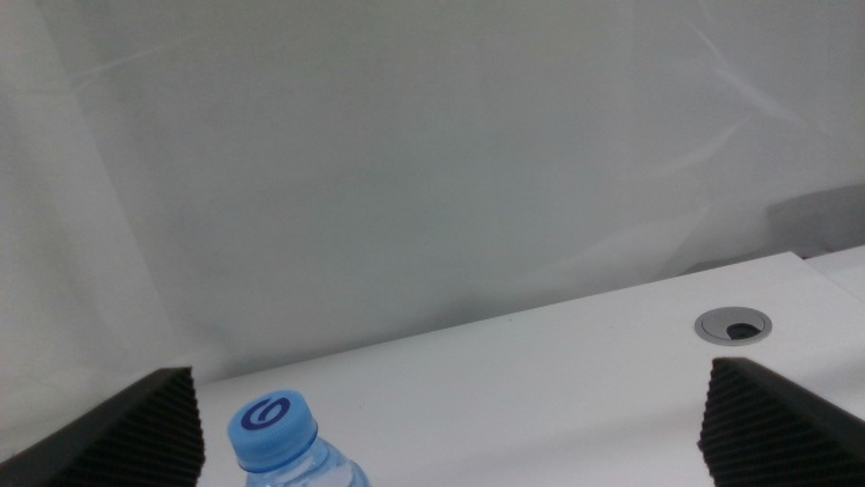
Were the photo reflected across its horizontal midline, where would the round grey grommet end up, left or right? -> right
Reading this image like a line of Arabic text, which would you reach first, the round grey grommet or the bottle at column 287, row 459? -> the round grey grommet
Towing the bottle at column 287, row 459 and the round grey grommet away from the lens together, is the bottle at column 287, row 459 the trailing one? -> yes
